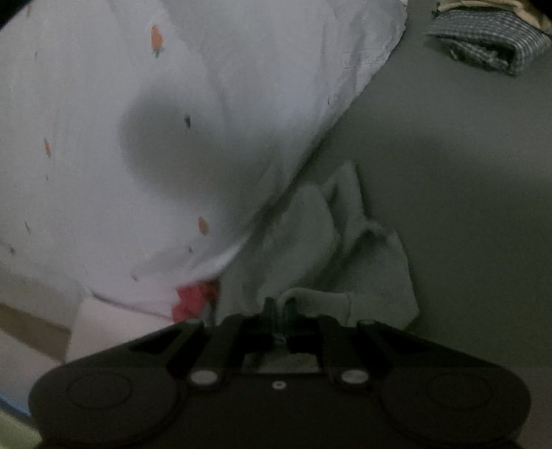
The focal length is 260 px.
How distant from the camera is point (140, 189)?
1.978 feet

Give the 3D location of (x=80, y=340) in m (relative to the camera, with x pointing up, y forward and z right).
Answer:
(-0.379, 0.664, -0.737)

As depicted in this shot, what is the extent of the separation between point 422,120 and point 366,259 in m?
0.225

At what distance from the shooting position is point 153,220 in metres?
0.679

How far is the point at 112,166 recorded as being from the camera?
54.9 centimetres

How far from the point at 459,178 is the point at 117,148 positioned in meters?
0.693

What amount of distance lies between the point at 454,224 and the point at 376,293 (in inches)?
4.81

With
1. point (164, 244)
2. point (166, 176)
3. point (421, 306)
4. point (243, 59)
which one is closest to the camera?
point (421, 306)

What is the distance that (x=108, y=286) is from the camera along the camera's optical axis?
0.827 metres

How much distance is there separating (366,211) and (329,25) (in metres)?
0.391

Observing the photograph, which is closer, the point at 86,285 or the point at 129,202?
the point at 129,202

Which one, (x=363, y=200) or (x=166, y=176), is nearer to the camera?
(x=363, y=200)

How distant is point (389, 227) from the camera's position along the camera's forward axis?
311mm

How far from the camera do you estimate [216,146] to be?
1.761 feet

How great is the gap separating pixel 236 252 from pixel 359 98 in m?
0.580

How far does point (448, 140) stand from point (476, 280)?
0.180 m

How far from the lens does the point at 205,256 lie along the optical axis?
810 millimetres

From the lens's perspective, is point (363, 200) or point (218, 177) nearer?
point (363, 200)

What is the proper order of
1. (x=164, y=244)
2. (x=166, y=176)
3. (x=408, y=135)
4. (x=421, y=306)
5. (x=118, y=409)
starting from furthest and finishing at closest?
(x=164, y=244), (x=166, y=176), (x=408, y=135), (x=421, y=306), (x=118, y=409)

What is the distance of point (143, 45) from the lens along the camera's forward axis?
35.6 centimetres

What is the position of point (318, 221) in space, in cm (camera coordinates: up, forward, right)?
(2.3, 36.7, 5.5)

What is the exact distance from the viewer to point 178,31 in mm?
348

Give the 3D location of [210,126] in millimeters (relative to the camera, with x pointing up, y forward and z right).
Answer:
(239, 500, -151)
